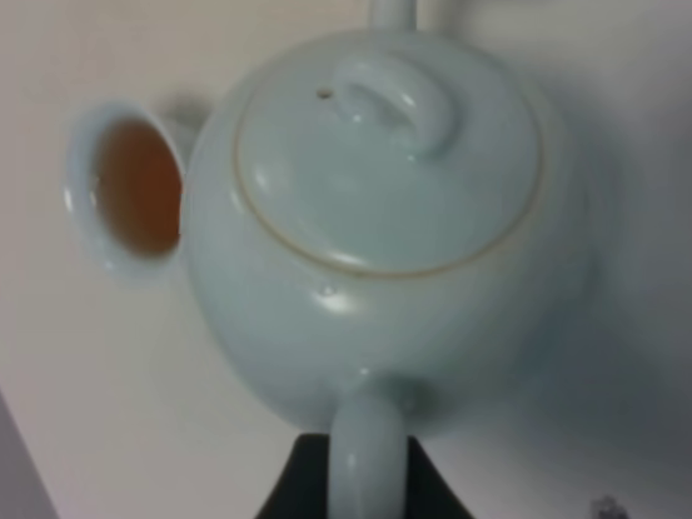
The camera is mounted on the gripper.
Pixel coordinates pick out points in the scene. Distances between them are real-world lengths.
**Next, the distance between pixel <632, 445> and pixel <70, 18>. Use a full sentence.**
Measured in 3D, the distance from pixel <632, 445> to pixel <70, 18> is 0.244 m.

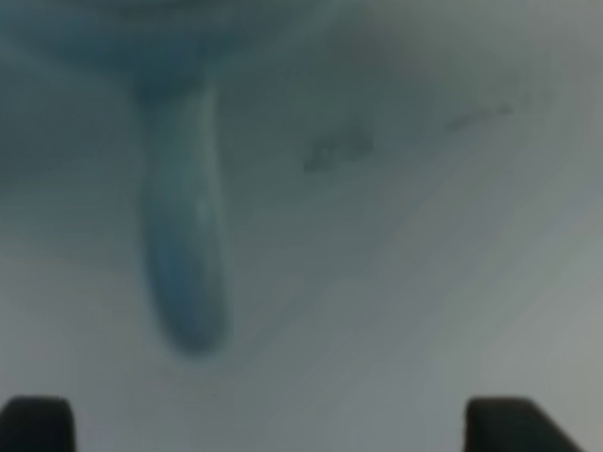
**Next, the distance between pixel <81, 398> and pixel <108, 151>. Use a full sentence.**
Measured in 3D, the distance from pixel <81, 398> to pixel <108, 151> is 0.043 m.

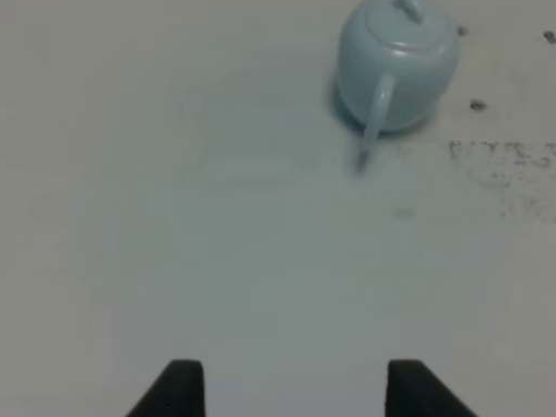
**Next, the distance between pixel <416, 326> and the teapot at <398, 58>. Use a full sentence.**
Measured in 3D, the distance from pixel <416, 326> to the teapot at <398, 58> is 0.141 m.

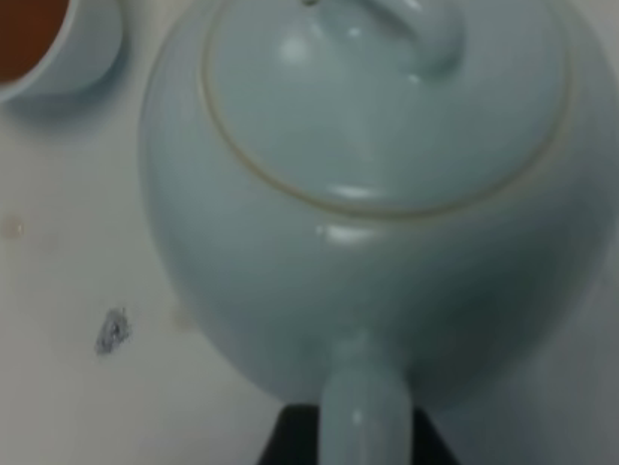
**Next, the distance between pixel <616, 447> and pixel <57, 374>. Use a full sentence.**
Measured in 3D, the distance from pixel <616, 447> to pixel <57, 374> is 0.157 m.

